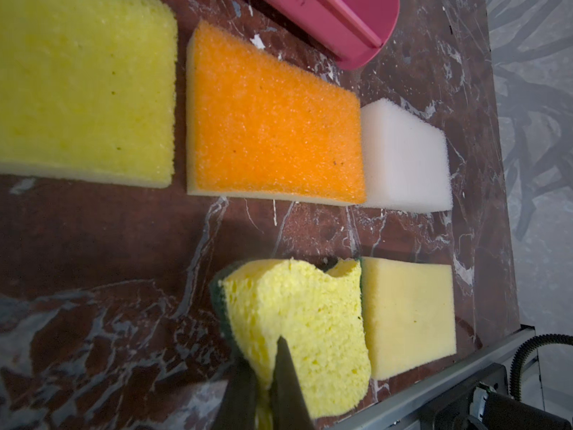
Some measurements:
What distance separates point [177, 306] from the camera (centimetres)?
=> 10.4 cm
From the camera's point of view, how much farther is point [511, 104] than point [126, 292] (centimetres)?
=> 44.0 cm
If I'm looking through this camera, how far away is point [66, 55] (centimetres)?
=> 7.3 cm
